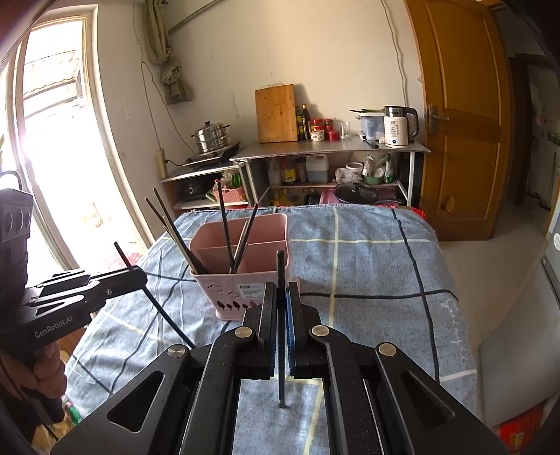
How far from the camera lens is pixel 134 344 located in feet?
1.01

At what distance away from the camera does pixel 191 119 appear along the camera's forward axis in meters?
1.60

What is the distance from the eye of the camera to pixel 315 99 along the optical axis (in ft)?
4.35

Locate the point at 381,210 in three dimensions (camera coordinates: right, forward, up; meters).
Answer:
(0.274, 0.524, 0.066)

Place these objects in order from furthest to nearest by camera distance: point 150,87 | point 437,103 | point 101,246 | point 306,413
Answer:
point 101,246
point 150,87
point 437,103
point 306,413

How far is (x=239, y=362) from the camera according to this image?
66 mm

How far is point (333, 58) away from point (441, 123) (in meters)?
0.85

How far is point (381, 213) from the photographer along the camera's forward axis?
0.52 m

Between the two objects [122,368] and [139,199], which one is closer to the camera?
[122,368]

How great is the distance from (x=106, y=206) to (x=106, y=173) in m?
2.38

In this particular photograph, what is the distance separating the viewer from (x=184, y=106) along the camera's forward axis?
1.53m

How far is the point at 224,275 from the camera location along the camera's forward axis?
0.28m

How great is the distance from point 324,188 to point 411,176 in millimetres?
674

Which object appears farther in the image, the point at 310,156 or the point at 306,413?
the point at 310,156

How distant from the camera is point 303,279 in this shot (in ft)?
1.29

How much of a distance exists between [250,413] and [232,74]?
1899 millimetres

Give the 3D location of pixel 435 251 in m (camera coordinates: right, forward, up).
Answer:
(0.336, 0.372, -0.036)
